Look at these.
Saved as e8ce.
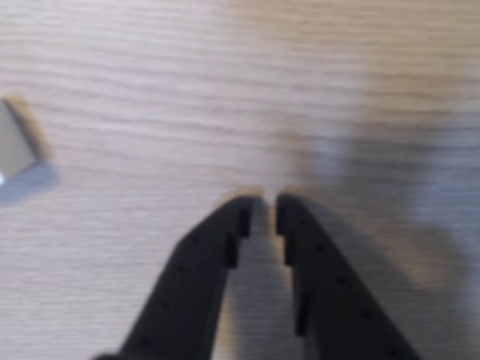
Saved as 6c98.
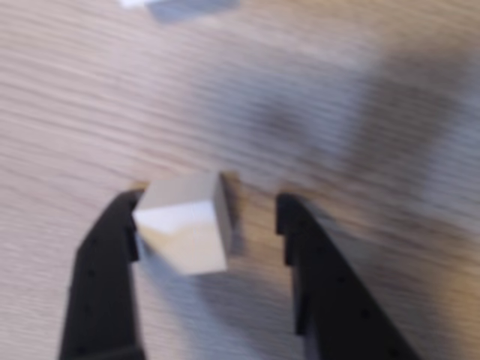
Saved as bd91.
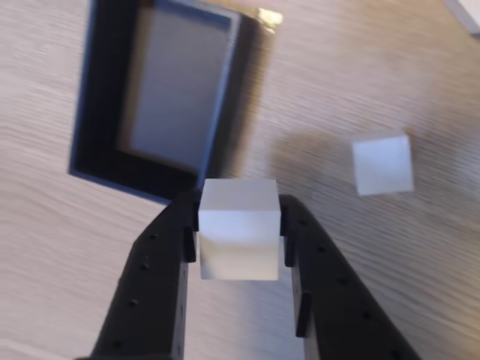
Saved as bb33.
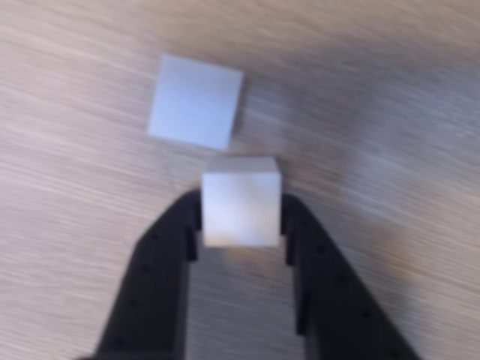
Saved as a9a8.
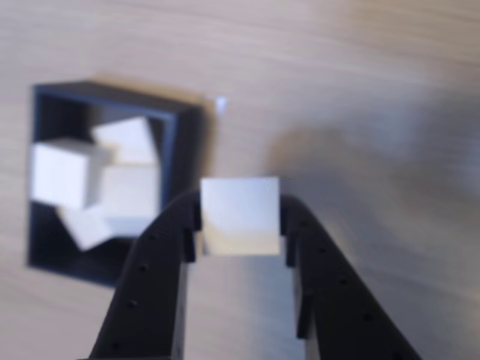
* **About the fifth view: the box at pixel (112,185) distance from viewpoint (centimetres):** 17
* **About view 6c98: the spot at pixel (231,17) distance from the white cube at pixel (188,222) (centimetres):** 7
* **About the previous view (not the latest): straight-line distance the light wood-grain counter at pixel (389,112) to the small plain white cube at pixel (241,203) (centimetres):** 9
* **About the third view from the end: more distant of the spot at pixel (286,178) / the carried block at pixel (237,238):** spot at pixel (286,178)
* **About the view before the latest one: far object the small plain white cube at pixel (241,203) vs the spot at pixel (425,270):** spot at pixel (425,270)
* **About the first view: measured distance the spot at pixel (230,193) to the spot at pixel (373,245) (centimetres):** 6
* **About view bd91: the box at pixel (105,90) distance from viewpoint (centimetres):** 16
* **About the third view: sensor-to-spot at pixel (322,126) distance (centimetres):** 16
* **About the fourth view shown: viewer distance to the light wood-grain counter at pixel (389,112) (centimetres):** 13
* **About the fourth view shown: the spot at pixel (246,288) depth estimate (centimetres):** 14
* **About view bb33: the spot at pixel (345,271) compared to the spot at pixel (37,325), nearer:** spot at pixel (345,271)
